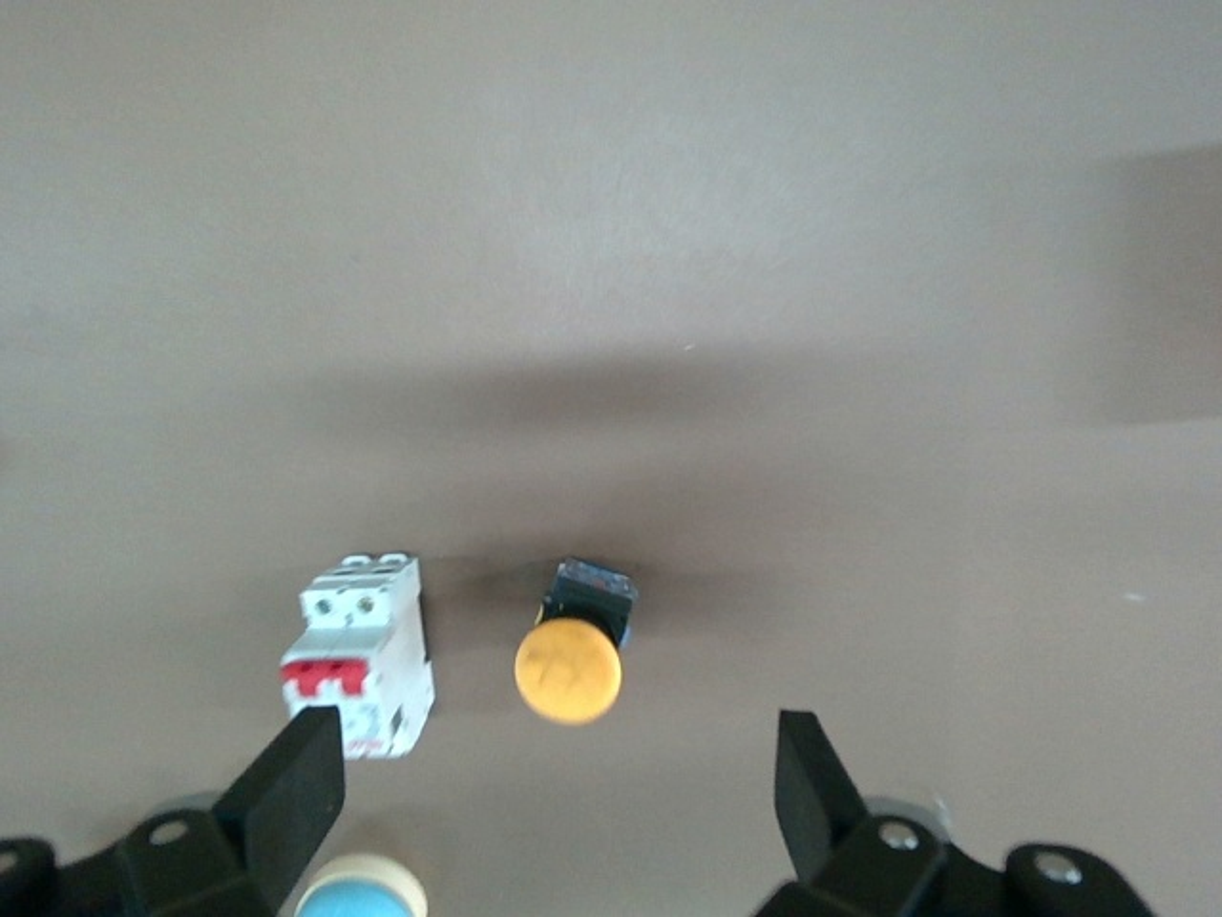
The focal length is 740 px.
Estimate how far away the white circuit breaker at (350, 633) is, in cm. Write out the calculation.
True size: about 8.2 cm
Opposite edges: (341, 562), (367, 757)
Size in the image = sqrt((367 - 341)^2 + (757 - 562)^2) = 197 px
Depth = focal length * true size / size in the image = 740 * 8.2 / 197 = 30.8 cm
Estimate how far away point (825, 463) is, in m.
0.328
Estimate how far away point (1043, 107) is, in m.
0.296
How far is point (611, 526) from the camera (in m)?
0.335
